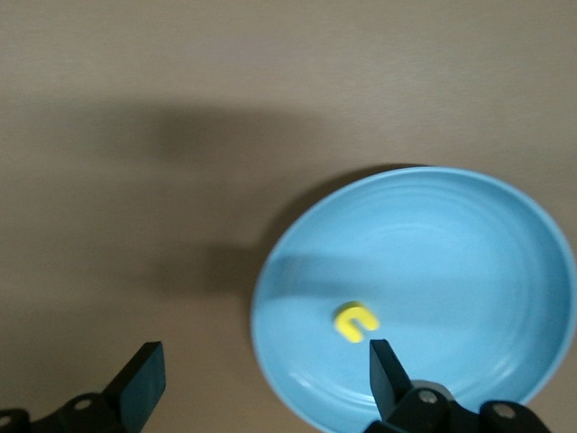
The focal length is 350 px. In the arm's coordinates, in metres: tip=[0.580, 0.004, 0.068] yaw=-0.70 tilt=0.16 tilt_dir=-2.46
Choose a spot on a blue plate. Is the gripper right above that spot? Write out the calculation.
Blue plate: at (460, 263)
Where the gripper would land: (274, 290)
Offset right in the picture ≈ 0.117 m
Offset up in the picture ≈ 0.013 m
Picture right, in the arm's axes = (cos(yaw), sin(yaw)) = (cos(-0.70), sin(-0.70)) = (0.765, -0.644)
Picture up, in the arm's axes = (-sin(yaw), cos(yaw)) = (0.644, 0.765)
Move = offset right × picture right + offset up × picture up = 0.117 × (0.765, -0.644) + 0.013 × (0.644, 0.765) = (0.098, -0.065) m
New position = tip + move = (0.580, 0.004) + (0.098, -0.065) = (0.678, -0.061) m
Length of the move = √(0.098² + (-0.065)²) = 0.118 m
Lined up (within 0.02 m)? 0.118 ≥ 0.02, so no
